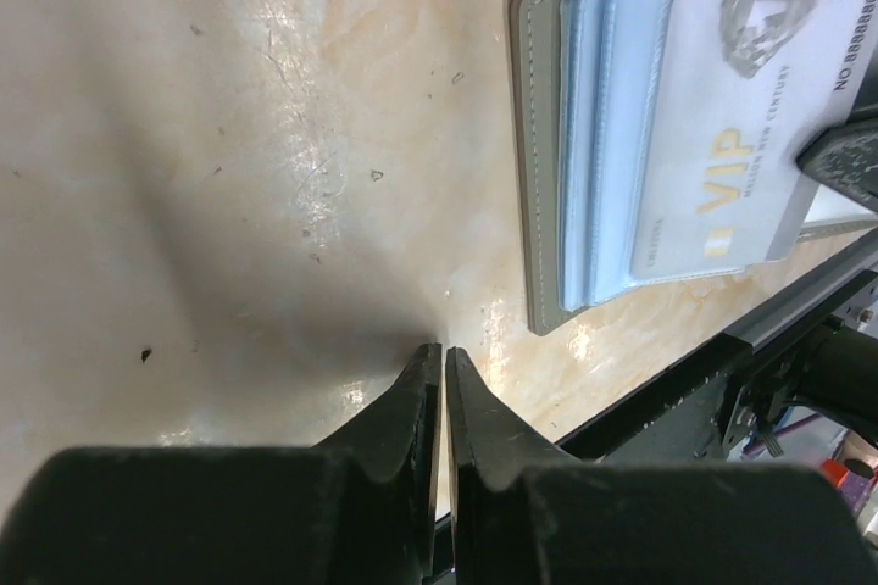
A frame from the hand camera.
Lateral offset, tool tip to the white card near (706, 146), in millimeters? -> Just about 76 millimeters to the right.
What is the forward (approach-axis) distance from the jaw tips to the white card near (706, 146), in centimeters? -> Roughly 4.6 centimeters ahead of the tips.
